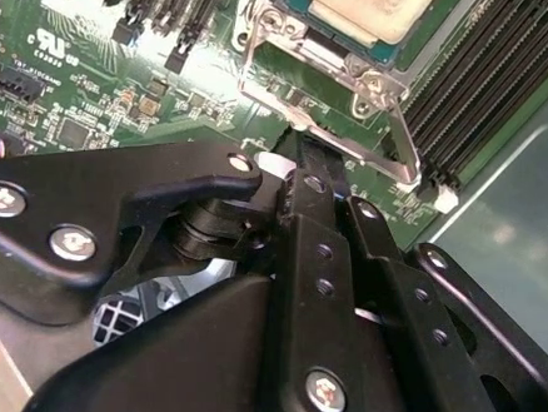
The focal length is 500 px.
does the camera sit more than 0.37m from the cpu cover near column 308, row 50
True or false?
false

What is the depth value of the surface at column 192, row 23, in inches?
The camera is 7.2in from the surface at column 192, row 23.

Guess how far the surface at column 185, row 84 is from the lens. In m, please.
0.199m or so.

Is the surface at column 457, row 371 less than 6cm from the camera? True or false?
false

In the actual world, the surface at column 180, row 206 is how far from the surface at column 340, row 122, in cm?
It's about 11.6cm.

